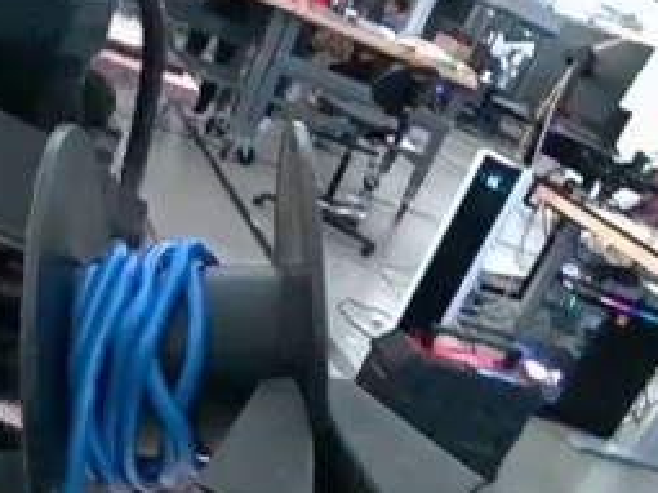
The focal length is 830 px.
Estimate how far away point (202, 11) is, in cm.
477.7
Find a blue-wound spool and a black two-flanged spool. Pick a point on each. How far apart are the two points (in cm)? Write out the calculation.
Blue-wound spool: at (135, 285), depth: about 12.0 cm
Black two-flanged spool: at (267, 298), depth: about 12.0 cm
Difference across the image: about 1.9 cm
Depth difference = 12.0 - 12.0 = 0.0 cm
Distance = sqrt(difference across the image^2 + depth difference^2) = sqrt(1.9^2 + 0.0^2) = 1.9 cm
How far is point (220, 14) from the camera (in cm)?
482.4
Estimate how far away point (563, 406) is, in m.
3.312
